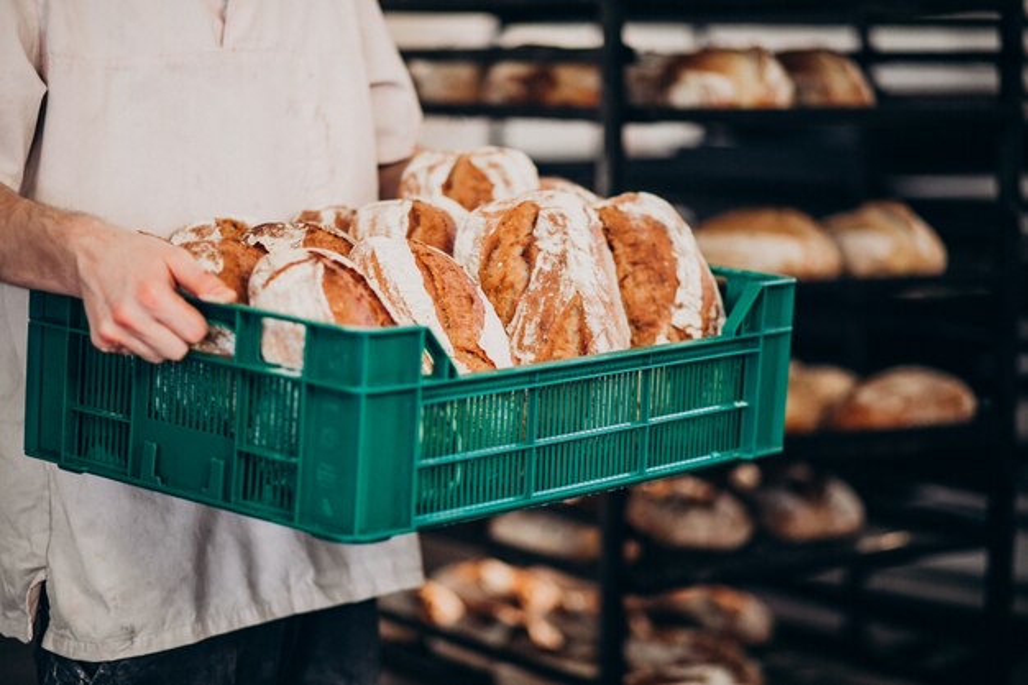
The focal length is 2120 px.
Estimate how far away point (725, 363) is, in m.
1.904
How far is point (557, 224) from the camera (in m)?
1.958
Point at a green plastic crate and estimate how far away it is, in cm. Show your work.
Pixel: (406, 414)
Edge pixels: (25, 427), (780, 408)
Size in the image = √((780 - 25)² + (427 - 408)²) = 755 px
Physical size ≈ 60.4 cm
Distance = focal length × physical size / size in the image = 2120 × 60.4 / 755 = 169.6 cm
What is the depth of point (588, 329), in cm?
190.4
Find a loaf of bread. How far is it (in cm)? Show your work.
Pixel: (546, 275)
Edge pixels: (493, 202), (603, 350)
Size in the image = √((603 - 493)² + (350 - 202)²) = 184 px
Physical size ≈ 16.9 cm
Distance = focal length × physical size / size in the image = 2120 × 16.9 / 184 = 194.7 cm
